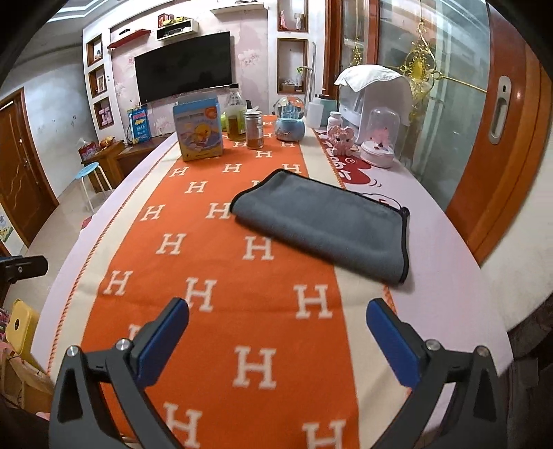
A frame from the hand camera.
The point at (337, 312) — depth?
about 24.5 centimetres
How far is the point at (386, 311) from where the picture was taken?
about 9.4 centimetres
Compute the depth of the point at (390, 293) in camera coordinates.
about 26.0 centimetres
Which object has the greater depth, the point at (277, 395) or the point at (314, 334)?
the point at (314, 334)
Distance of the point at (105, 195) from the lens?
about 184.7 centimetres
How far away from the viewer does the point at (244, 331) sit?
about 22.8 centimetres
